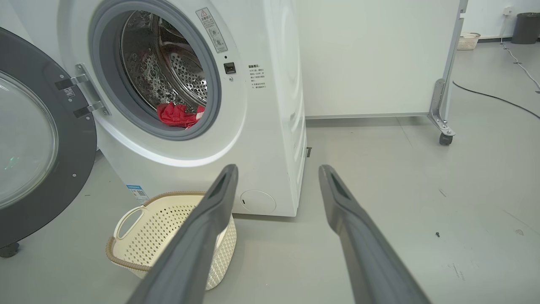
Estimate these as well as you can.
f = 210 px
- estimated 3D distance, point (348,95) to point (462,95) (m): 0.85
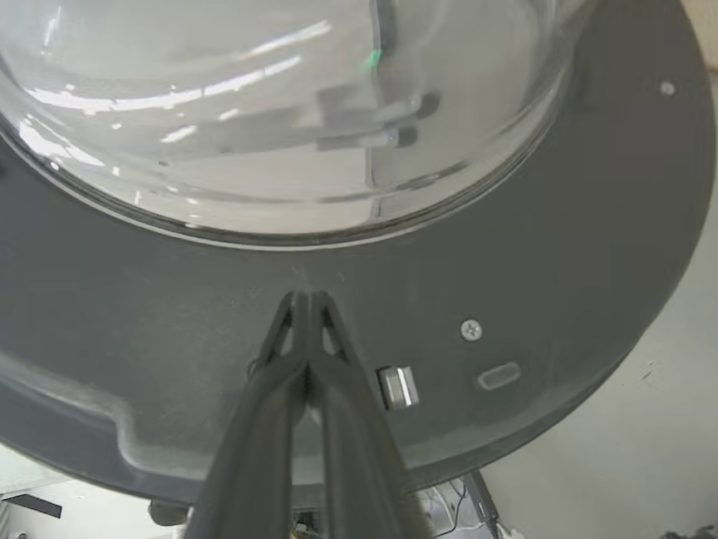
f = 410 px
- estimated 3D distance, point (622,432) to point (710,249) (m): 0.29
